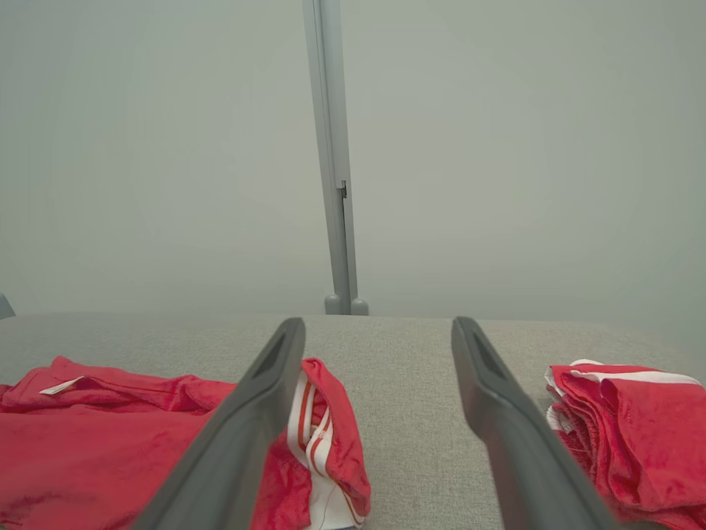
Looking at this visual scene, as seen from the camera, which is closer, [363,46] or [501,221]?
[363,46]

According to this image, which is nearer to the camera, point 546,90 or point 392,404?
point 392,404

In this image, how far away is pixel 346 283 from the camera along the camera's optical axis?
84.8 centimetres

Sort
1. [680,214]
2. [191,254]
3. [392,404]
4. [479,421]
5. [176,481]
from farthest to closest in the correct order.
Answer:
[191,254], [680,214], [392,404], [479,421], [176,481]

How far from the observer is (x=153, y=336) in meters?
0.498

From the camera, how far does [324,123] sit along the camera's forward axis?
2.351 ft

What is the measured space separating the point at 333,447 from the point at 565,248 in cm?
67.1

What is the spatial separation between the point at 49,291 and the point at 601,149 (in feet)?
4.449

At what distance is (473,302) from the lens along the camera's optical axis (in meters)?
0.785

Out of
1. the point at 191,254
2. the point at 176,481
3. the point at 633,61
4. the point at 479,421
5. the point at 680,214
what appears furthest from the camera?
the point at 191,254

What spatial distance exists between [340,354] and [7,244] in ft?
3.447

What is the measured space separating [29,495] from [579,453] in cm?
40.0

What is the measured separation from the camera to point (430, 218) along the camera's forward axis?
732mm

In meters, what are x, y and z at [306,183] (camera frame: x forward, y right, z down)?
(0.769, -0.096, -0.166)

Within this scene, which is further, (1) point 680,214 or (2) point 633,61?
(1) point 680,214

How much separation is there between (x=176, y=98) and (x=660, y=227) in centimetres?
96.3

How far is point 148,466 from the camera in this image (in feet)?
0.786

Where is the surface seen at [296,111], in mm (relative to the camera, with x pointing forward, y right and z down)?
(718, -106, -290)

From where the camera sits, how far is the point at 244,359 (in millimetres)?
423

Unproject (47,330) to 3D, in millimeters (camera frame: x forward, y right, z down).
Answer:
(549, -459, 99)

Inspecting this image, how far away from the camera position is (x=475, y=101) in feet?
2.097

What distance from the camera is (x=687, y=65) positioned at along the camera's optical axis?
55.2 cm

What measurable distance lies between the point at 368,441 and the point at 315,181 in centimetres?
57.3
